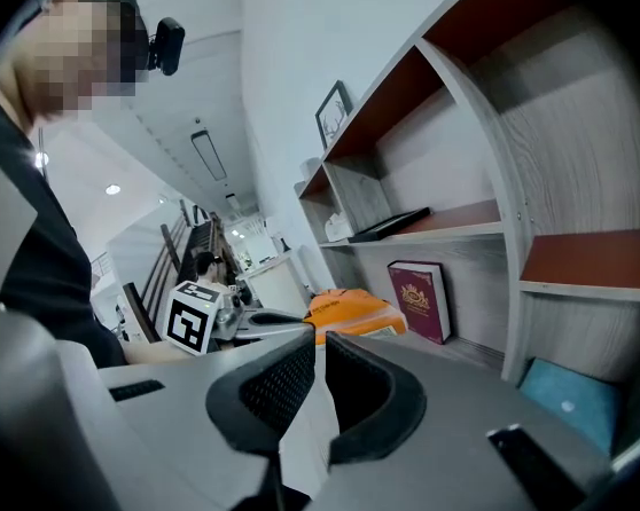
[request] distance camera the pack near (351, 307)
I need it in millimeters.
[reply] 216 millimeters.
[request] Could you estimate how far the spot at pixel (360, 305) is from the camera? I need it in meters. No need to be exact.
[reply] 0.21 meters.
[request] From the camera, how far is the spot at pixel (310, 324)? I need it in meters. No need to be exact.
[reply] 0.23 meters.
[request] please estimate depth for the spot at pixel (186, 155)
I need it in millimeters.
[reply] 1927 millimeters.
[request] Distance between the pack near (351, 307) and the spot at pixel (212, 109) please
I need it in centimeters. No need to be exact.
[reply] 248 centimeters.
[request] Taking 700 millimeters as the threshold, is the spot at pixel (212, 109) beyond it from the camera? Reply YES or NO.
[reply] YES.
